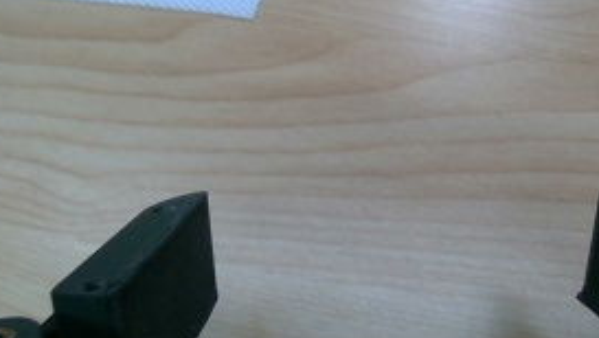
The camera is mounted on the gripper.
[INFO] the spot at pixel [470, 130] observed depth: 5.5in
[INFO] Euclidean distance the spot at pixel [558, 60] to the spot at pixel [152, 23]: 5.5in
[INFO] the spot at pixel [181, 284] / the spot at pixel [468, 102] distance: 4.1in
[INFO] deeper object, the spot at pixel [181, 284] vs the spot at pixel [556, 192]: the spot at pixel [556, 192]
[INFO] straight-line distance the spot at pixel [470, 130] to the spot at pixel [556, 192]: 1.2in
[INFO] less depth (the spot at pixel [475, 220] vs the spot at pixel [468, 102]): the spot at pixel [475, 220]
